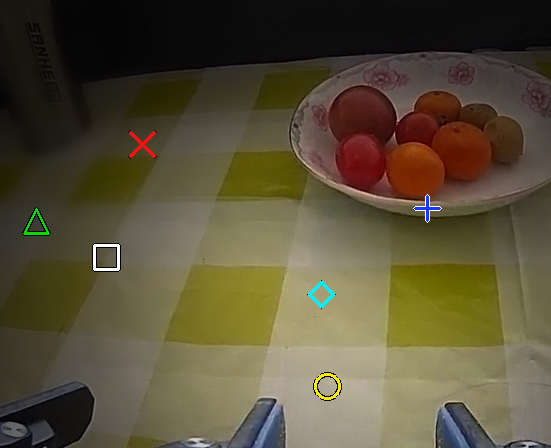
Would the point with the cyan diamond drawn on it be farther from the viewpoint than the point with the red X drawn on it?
no
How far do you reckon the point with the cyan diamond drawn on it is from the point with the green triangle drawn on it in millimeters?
Somewhere around 217 mm.
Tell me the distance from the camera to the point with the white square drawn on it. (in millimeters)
It's roughly 370 mm from the lens.
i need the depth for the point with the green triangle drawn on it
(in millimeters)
412 mm or so.
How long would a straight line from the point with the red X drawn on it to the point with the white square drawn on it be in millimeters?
Straight line: 129 mm.
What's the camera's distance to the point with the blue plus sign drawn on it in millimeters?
I'd estimate 309 mm.
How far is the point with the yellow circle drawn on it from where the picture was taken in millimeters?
Somewhere near 274 mm.
